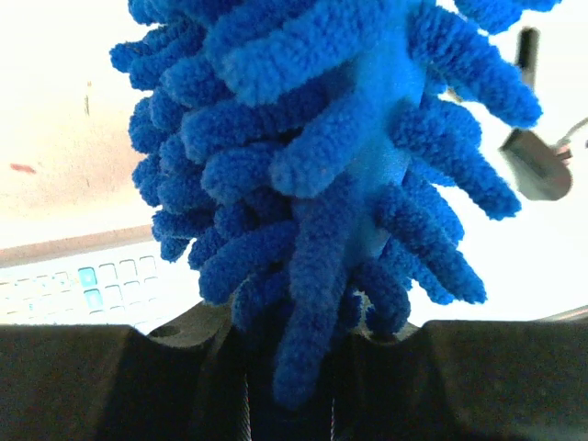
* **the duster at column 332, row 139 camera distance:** 2.3 inches.
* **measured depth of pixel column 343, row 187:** 2.7 inches.
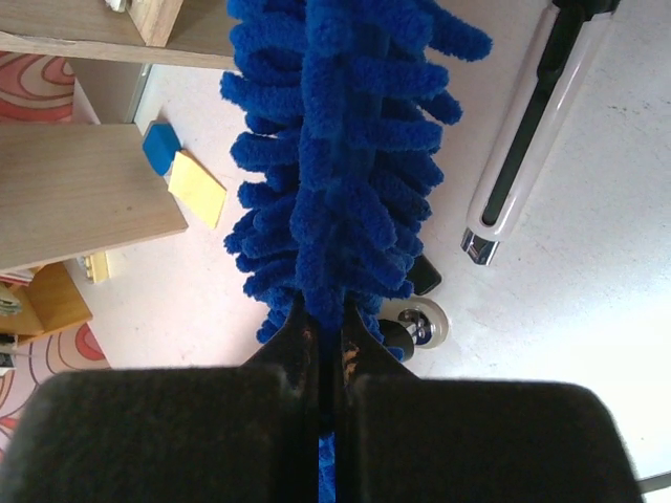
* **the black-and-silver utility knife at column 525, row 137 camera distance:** 8.5 inches.
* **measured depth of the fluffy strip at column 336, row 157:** 3.9 inches.
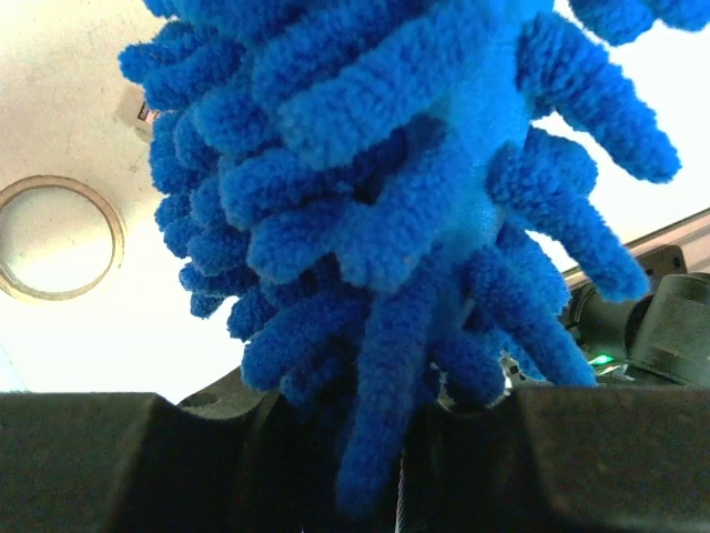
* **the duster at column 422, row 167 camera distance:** 2.6 inches.
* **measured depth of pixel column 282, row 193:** 2.7 inches.
